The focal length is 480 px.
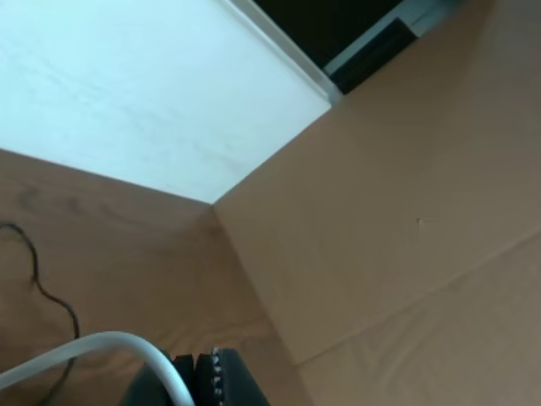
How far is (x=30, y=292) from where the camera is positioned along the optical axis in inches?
20.88

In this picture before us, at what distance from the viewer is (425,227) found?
36.35 inches

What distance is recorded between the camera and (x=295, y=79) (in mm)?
875

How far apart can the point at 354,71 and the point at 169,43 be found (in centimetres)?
49.0

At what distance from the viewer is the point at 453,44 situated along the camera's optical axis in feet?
3.083

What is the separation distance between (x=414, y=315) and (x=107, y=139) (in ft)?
2.056

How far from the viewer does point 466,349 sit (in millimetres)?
871

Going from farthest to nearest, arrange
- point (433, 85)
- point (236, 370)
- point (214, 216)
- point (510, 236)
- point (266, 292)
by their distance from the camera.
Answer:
point (214, 216) → point (266, 292) → point (433, 85) → point (510, 236) → point (236, 370)

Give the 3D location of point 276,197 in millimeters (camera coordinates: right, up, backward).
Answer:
(8, 13, -1060)

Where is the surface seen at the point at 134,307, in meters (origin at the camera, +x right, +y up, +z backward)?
(-0.201, -0.153, -0.677)

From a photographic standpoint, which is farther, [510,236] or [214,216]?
[214,216]

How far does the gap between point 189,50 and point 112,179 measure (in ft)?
0.958

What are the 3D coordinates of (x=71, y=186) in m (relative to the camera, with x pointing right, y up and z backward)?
(-0.318, 0.026, -0.721)

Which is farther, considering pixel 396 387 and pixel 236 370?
pixel 396 387

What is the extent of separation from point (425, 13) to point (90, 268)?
2.707 feet

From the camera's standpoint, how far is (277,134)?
39.79 inches

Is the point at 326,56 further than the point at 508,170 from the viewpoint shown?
Yes

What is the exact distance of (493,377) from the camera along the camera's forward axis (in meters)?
0.850

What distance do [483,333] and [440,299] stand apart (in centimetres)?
8.3

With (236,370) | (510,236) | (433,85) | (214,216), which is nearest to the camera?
(236,370)

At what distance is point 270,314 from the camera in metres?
1.035

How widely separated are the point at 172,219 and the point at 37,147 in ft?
1.083

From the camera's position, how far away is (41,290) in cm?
54.7
